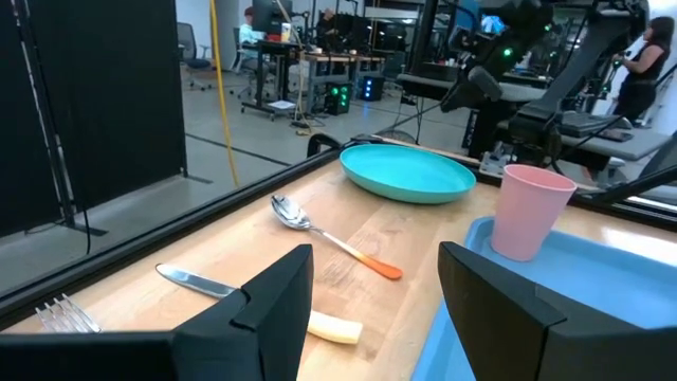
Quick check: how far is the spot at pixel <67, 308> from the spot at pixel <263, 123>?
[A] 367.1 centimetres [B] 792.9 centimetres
A

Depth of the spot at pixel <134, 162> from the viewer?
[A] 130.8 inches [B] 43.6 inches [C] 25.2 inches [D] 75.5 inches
D

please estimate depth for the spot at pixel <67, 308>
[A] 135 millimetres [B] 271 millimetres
B

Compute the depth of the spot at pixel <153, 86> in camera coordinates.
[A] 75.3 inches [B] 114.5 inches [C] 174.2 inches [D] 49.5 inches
A

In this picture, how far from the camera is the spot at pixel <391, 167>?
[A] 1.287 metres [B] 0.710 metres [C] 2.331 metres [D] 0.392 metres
B

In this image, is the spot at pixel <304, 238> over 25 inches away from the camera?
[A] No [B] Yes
A

